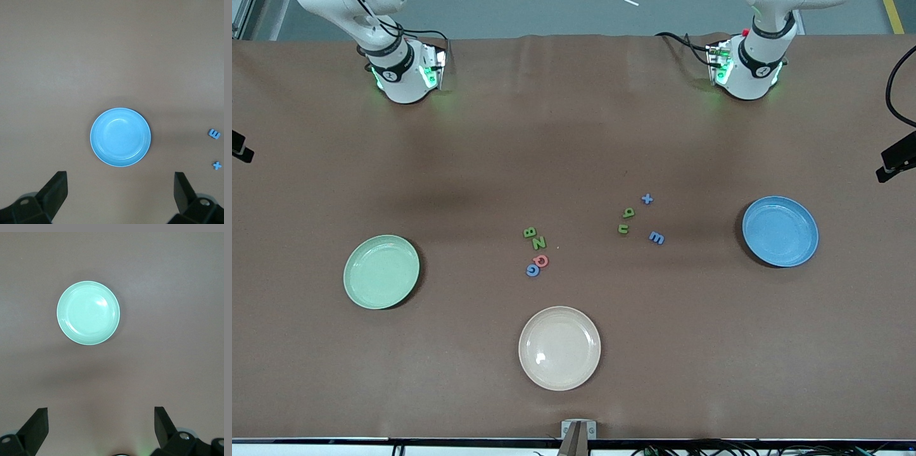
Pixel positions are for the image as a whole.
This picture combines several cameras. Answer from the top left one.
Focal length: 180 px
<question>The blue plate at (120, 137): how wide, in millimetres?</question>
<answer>~203 mm</answer>
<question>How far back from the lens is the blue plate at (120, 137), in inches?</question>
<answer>~24.3 in</answer>
